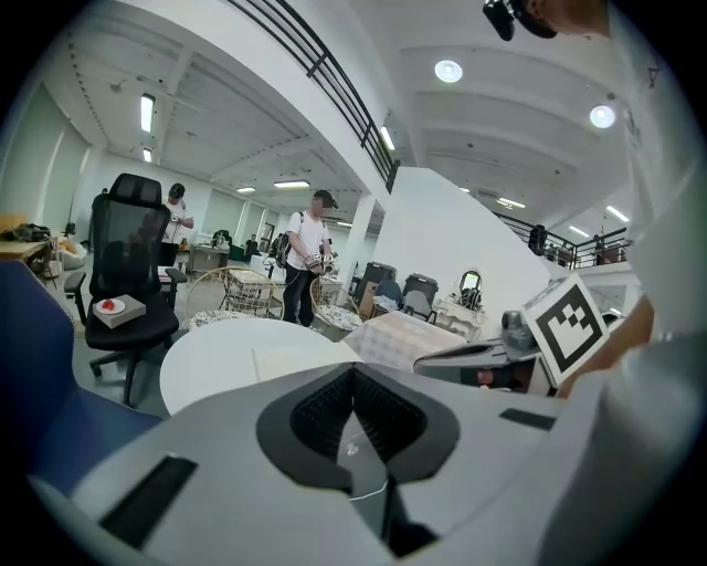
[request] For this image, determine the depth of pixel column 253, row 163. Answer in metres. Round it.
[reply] Approx. 2.7 m.
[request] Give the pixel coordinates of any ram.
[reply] No ram in view.
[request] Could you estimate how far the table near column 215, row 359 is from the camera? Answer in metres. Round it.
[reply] Approx. 0.3 m.
